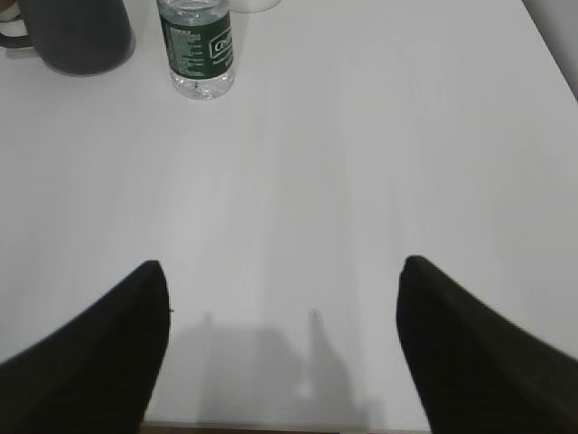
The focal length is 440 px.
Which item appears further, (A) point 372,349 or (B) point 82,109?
(B) point 82,109

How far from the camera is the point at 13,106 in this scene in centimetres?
38.6

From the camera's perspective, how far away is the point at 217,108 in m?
0.396

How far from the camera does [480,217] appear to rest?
0.339 m

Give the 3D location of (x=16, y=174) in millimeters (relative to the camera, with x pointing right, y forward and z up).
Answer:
(-211, 345, 20)

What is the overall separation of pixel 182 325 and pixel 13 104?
10.19 inches

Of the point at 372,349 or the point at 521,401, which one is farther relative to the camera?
the point at 372,349

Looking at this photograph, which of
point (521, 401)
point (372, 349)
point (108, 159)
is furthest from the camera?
point (108, 159)

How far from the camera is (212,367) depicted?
0.269m

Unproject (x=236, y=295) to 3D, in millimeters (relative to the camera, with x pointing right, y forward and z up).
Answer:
(-37, 296, -63)

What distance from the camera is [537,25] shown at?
0.516m

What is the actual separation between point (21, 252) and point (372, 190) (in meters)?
0.257

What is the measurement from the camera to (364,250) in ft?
1.046

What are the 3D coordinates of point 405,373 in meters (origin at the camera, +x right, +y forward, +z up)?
(0.069, 0.271, -0.105)

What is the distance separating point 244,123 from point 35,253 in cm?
18.7

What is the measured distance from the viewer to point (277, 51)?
44.6 cm

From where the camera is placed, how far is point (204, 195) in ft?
1.116

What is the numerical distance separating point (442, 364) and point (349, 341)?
195mm

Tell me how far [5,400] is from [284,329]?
0.229 m

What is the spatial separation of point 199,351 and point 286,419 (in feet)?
0.216

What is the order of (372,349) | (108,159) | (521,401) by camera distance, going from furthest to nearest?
(108,159) > (372,349) > (521,401)

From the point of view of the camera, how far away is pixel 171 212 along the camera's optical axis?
0.330m
